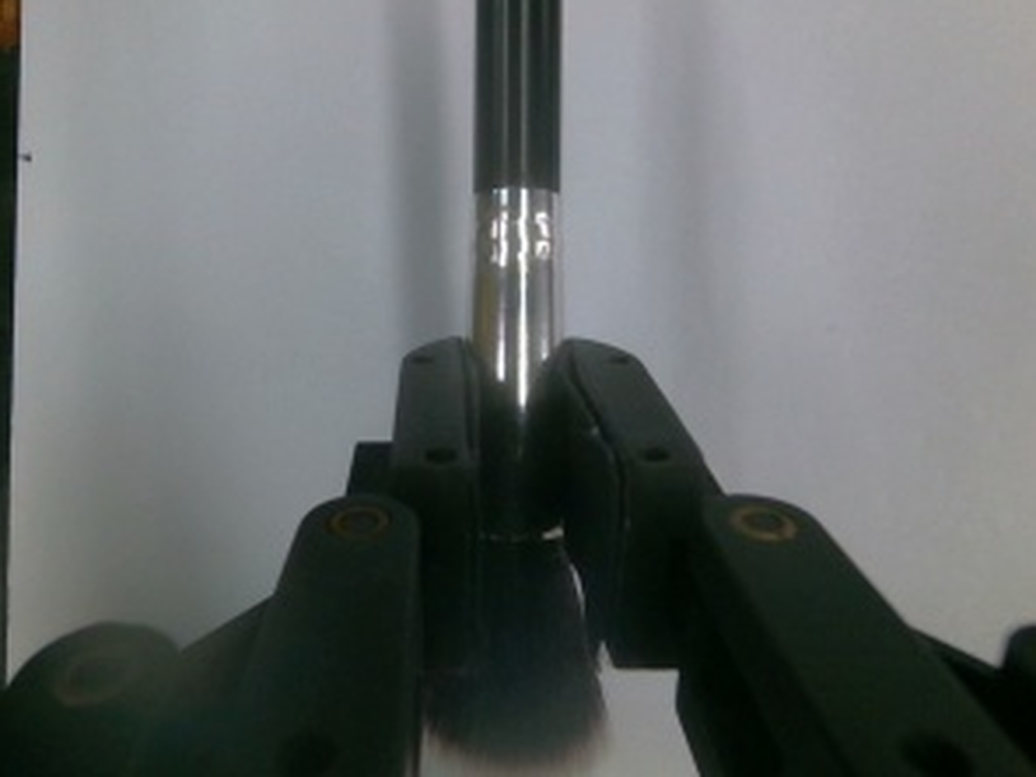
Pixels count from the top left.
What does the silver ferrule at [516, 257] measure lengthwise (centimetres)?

2.4 centimetres.

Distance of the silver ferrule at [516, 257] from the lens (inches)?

3.4 inches.

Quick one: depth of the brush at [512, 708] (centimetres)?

8.2 centimetres.

